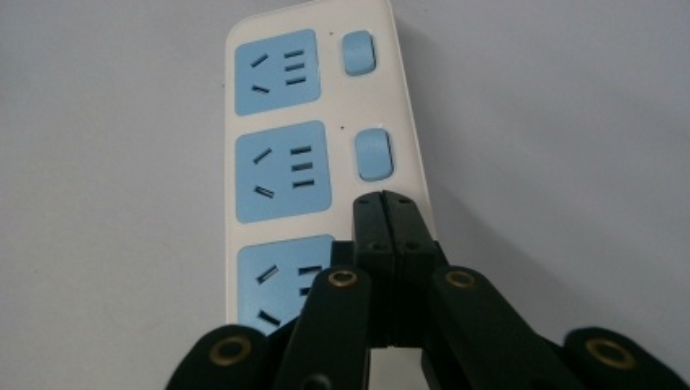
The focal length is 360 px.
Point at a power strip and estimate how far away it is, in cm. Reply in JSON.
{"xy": [323, 147], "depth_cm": 12.3}
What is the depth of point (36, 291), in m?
0.164
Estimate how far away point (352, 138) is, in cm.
12.2
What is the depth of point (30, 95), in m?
0.205
